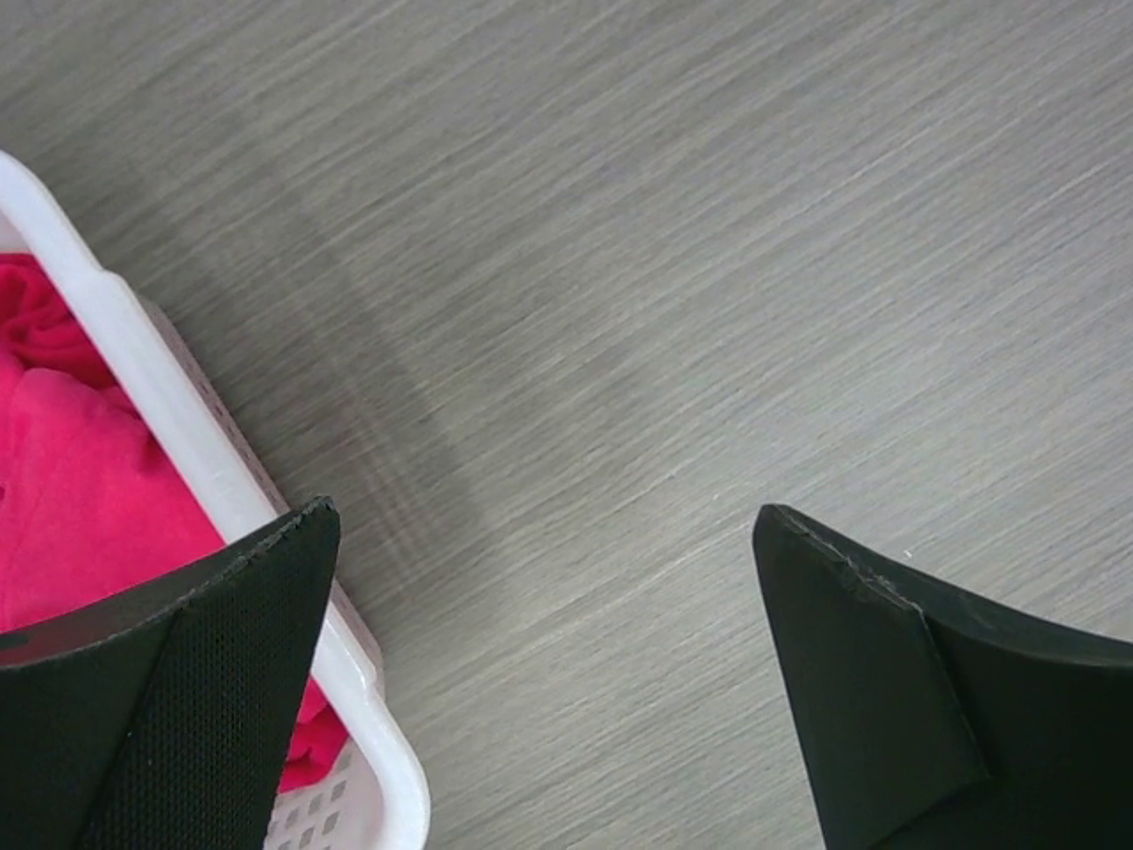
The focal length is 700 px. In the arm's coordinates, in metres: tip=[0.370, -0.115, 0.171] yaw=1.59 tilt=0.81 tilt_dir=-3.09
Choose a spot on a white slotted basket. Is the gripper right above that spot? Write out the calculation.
White slotted basket: at (372, 804)
Spot straight below the gripper: (565, 446)
Offset right in the image ≈ -0.061 m
Offset up in the image ≈ -0.110 m
Image right, in the arm's axes = (cos(yaw), sin(yaw)) = (cos(1.59), sin(1.59)) = (-0.019, 1.000)
Image up, in the arm's axes = (-sin(yaw), cos(yaw)) = (-1.000, -0.019)
Move = offset right · image right + offset up · image up = -0.061 · (-0.019, 1.000) + (-0.110) · (-1.000, -0.019) = (0.111, -0.059) m
Target = tip + move = (0.370, -0.115) + (0.111, -0.059) = (0.481, -0.174) m
Length of the move = √(0.111² + (-0.059)²) = 0.126 m
Lined up (within 0.02 m)? 0.126 ≥ 0.02, so no
